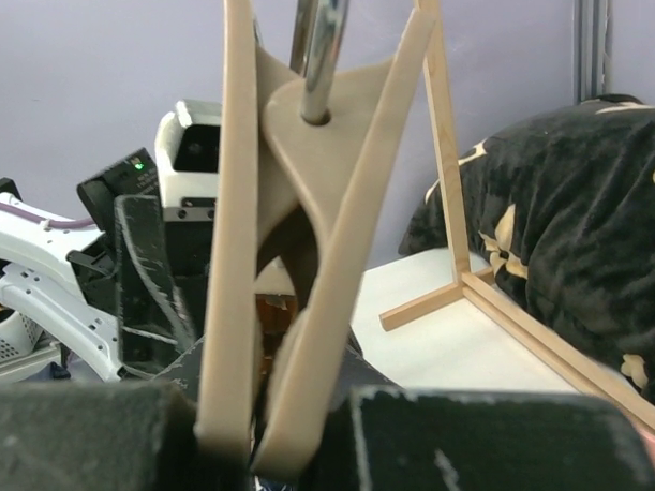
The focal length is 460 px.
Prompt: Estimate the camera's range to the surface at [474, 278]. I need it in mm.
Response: The surface at [474, 278] has a depth from the camera of 687 millimeters.

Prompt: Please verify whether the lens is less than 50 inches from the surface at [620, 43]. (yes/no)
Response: Yes.

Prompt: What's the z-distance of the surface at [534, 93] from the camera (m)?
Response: From the lens, the surface at [534, 93] is about 0.820 meters away.

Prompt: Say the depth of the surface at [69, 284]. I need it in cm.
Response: The surface at [69, 284] appears at a camera distance of 42.8 centimeters.

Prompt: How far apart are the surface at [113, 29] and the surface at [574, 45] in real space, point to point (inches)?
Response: A straight line from the surface at [113, 29] to the surface at [574, 45] would be 28.5 inches long.

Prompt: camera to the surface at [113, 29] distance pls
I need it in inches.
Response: From the lens, the surface at [113, 29] is about 24.9 inches away.

